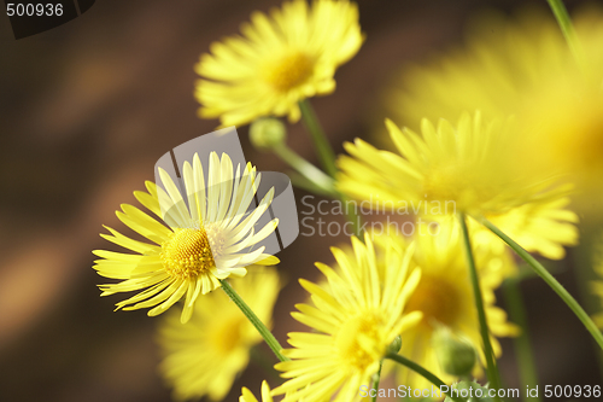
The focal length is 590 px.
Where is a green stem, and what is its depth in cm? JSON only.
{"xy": [480, 309], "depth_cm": 12.6}
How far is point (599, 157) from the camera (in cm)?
15.0
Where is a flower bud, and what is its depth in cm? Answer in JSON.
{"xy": [454, 353], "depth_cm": 12.0}
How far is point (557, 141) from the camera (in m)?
0.149
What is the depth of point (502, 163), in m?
0.130
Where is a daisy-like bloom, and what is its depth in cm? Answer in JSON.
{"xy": [464, 180], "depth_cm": 13.4}
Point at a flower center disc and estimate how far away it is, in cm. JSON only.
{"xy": [359, 342], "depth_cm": 12.5}
